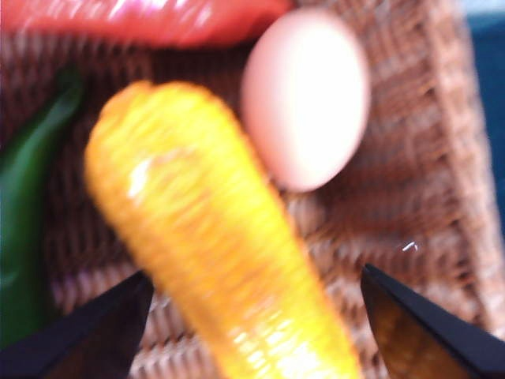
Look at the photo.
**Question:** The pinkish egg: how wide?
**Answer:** 4.7 centimetres

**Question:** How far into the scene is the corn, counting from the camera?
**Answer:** About 10.3 centimetres from the camera.

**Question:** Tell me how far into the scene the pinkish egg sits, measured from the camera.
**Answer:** Around 11.9 centimetres.

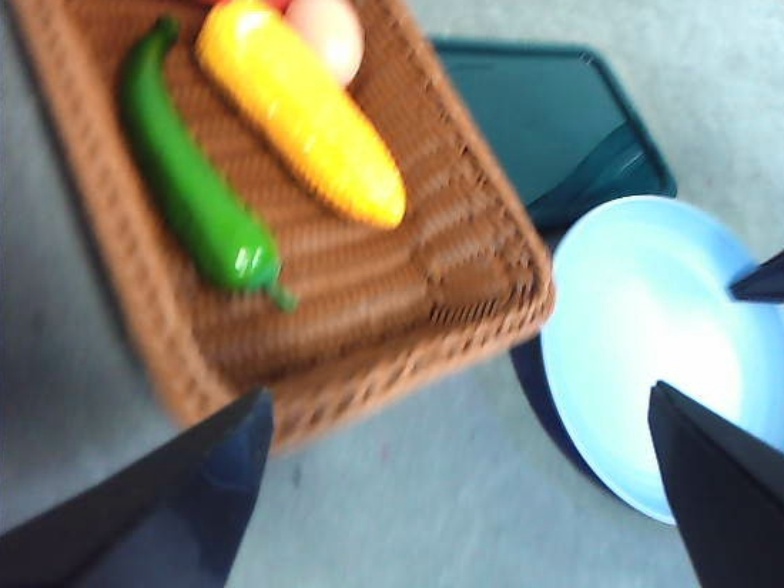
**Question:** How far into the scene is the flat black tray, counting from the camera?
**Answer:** About 52.2 centimetres from the camera.

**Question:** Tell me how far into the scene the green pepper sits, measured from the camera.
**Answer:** Around 28.5 centimetres.

